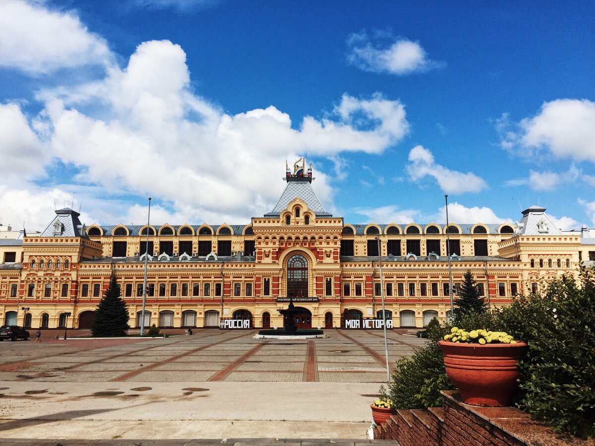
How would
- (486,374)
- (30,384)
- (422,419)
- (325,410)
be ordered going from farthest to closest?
(30,384) > (325,410) > (422,419) > (486,374)

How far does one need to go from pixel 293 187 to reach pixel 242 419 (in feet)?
177

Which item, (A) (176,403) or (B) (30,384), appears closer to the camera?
(A) (176,403)

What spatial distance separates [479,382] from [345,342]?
32261 mm

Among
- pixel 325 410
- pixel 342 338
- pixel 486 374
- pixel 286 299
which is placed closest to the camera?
pixel 486 374

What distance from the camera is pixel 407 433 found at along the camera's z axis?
8.16 m

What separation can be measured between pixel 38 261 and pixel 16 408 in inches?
2050

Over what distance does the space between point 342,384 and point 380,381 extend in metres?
1.80

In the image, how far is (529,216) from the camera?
203 feet

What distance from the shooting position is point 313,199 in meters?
63.7

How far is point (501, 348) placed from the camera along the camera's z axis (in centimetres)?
583

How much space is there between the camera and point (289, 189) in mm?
65125

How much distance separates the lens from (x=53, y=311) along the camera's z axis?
5812cm

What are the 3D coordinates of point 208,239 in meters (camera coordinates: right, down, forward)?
(-13.83, 2.57, 67.75)

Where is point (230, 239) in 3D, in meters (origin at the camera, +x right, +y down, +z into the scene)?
(-10.37, 2.56, 67.69)

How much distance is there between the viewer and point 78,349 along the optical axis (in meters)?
32.6

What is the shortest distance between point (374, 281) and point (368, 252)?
26.3 feet

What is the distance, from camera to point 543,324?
5645 millimetres

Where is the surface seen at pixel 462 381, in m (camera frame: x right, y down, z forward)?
(2.29, 2.19, 6.07)

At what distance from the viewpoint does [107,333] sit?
44.7 metres

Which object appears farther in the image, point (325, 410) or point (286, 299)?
point (286, 299)

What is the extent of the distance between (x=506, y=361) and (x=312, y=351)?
2644cm

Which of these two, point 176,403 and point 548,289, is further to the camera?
point 176,403
